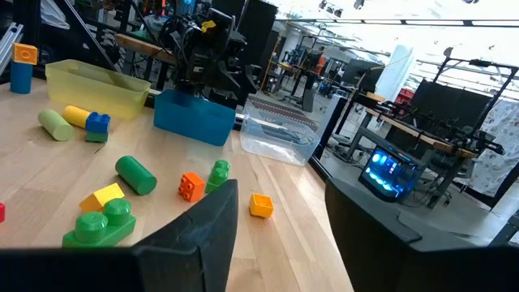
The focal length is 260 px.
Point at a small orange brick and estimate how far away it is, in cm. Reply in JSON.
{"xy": [191, 186], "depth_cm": 38.0}
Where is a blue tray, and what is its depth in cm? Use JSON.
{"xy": [191, 117], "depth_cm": 59.0}
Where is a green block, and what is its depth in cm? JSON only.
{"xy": [101, 229], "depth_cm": 25.0}
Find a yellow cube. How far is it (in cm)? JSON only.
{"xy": [92, 203], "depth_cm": 28.6}
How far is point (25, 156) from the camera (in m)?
0.351
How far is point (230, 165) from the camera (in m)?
0.551
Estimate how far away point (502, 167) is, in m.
4.190
